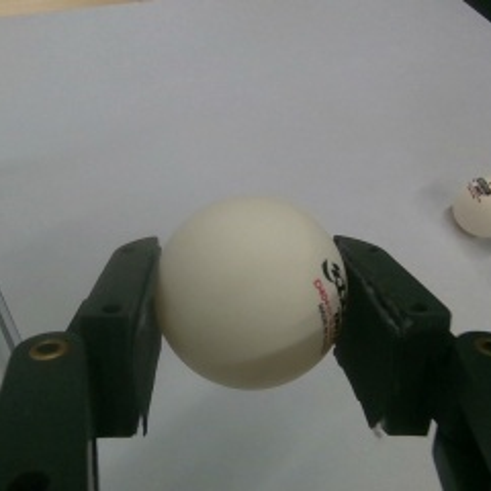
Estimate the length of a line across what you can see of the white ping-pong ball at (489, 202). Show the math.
True span ≈ 3.7 cm
Edge pixels: (489, 176), (489, 236)
Span in the image = 236 - 176 = 60 px
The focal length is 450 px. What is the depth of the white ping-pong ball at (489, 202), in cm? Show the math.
Depth = focal length · true span / span in the image = 450 · 3.7 / 60 = 27.8 cm
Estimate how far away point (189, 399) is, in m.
0.191
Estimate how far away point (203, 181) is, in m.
0.261
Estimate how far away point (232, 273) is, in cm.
6.8
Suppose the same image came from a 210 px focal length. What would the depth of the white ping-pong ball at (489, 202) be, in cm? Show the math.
Depth = focal length · true span / span in the image = 210 · 3.7 / 60 = 12.9 cm
